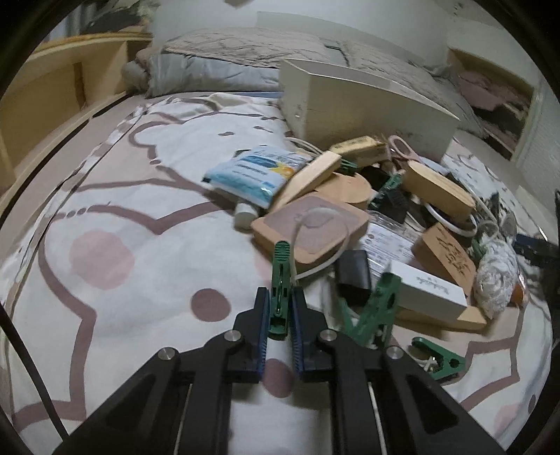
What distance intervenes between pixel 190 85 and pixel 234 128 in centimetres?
48.0

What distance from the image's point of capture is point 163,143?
0.822 ft

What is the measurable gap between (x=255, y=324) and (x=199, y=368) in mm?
36

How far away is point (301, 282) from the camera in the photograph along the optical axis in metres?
0.138

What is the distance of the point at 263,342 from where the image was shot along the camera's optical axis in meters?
0.081

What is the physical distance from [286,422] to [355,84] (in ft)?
1.083

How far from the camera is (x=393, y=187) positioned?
0.197 metres

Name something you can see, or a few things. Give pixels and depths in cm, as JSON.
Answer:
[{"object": "green plastic clothespin", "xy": [280, 287], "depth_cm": 11.7}]

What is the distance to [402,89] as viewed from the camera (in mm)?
369

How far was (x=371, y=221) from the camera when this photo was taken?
0.622ft

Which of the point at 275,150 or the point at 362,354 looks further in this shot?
the point at 275,150

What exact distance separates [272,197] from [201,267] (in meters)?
0.075

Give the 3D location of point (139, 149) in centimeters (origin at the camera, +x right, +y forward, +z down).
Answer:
(-18.7, 22.7, -12.1)

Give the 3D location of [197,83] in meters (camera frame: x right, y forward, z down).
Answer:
(-0.273, 0.554, -0.533)

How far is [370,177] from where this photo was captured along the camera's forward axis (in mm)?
233

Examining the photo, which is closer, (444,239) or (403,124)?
(444,239)

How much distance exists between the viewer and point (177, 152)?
235mm

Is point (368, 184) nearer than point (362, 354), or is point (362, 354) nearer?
point (362, 354)
